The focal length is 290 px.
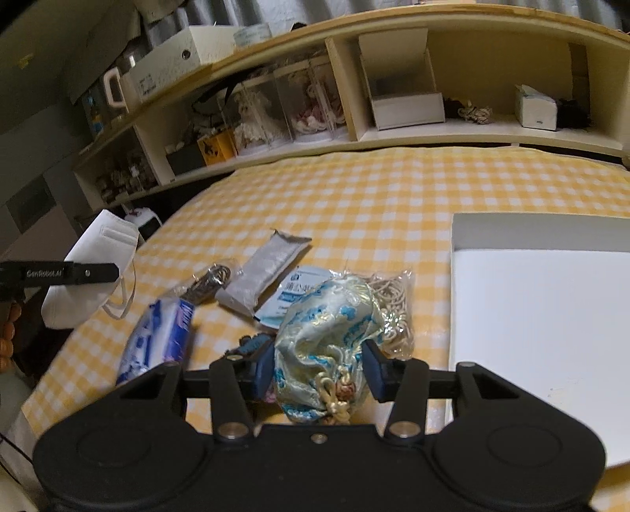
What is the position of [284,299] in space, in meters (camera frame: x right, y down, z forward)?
(-0.044, 0.030, 0.343)

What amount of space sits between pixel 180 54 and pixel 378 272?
2.219 ft

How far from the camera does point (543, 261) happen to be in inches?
10.59

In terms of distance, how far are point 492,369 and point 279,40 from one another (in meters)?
0.671

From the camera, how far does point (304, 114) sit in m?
0.676

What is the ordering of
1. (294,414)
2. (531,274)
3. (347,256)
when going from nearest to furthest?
(294,414) → (531,274) → (347,256)

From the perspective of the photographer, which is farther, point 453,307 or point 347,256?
point 347,256

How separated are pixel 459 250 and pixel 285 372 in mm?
281

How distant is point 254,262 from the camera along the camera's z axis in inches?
15.03

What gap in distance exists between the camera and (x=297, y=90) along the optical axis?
2.227ft

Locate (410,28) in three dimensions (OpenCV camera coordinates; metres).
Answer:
(0.190, -0.523, 0.439)

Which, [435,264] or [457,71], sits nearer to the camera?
[435,264]

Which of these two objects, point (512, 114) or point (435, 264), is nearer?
point (435, 264)

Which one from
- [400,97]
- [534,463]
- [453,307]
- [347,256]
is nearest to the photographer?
[534,463]

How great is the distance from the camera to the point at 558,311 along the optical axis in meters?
0.221

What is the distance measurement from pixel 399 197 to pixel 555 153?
40.8cm

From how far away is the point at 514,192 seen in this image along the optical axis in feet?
1.211

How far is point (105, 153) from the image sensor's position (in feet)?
3.542

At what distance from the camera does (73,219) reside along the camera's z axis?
128.7cm

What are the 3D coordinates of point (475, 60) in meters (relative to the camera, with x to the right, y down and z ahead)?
(0.403, -0.557, 0.534)

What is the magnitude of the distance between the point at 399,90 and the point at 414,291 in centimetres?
62.0

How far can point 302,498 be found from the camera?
0.038 metres

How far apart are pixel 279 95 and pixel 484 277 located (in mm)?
688
